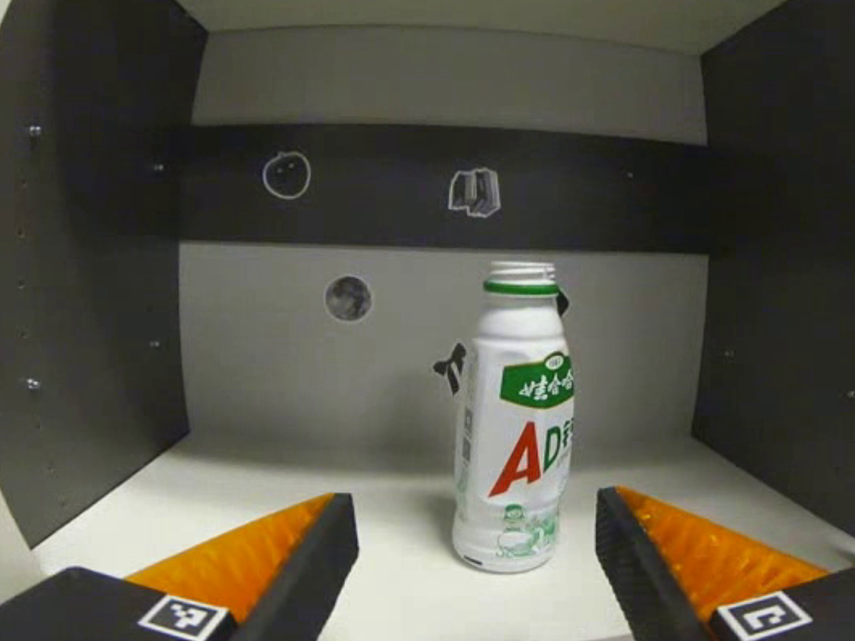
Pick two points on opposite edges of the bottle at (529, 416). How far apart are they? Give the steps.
Actual span ≈ 6.1 cm
Edge pixels: (458, 417), (576, 416)
Apparent span = √((576 − 458)² + (417 − 416)²) = 118 px
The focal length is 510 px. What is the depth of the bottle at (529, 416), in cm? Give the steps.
Distance = focal length × actual span / apparent span = 510 × 6.1 / 118 = 26.4 cm
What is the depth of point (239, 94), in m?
0.416
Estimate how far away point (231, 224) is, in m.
0.416
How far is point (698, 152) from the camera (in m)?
0.464
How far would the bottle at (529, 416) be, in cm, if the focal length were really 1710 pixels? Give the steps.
Distance = focal length × actual span / apparent span = 1710 × 6.1 / 118 = 88.4 cm
